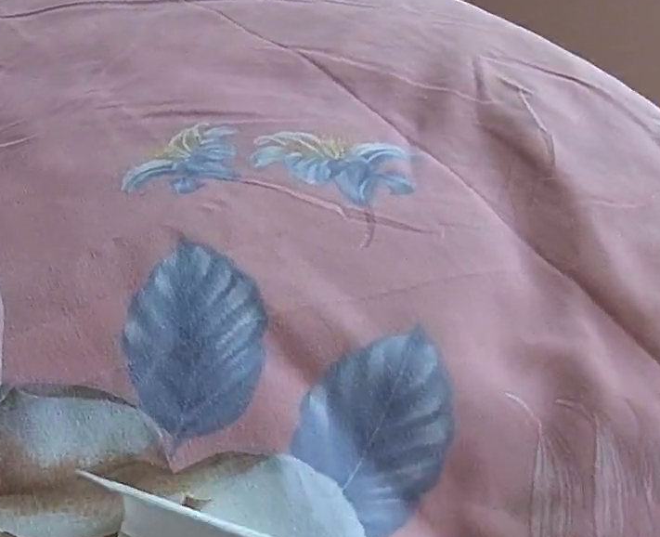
**how far behind the spot at pixel (84, 223), depth-wise, is the spot at pixel (630, 65)?**
roughly 773 mm

**Need to know if the spot at pixel (150, 168) is further from the camera than the spot at pixel (510, 522). Yes or no?**
yes

**How much farther into the scene does the spot at pixel (146, 129) lie than the spot at pixel (381, 451)?**
roughly 108 mm

**Taking depth into account, what's the distance between the spot at pixel (381, 451) and the spot at pixel (146, 129)?**
roughly 194 mm

**How distant is the spot at pixel (150, 168) from the spot at pixel (278, 129)?**
roughly 66 mm

